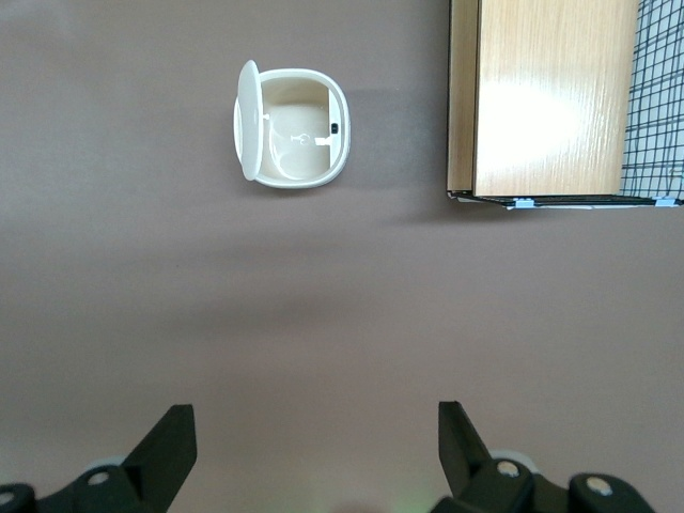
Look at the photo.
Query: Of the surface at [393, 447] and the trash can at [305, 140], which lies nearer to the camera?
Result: The trash can at [305, 140]
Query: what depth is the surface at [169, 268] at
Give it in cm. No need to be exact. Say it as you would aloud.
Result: Sixty-four centimetres
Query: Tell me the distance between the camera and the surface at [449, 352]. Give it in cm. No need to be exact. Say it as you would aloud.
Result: Sixty-four centimetres
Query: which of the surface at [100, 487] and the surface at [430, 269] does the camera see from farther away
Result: The surface at [430, 269]
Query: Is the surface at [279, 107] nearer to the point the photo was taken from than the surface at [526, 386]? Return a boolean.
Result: True
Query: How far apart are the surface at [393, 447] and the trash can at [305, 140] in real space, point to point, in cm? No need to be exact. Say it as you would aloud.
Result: Fifty-one centimetres
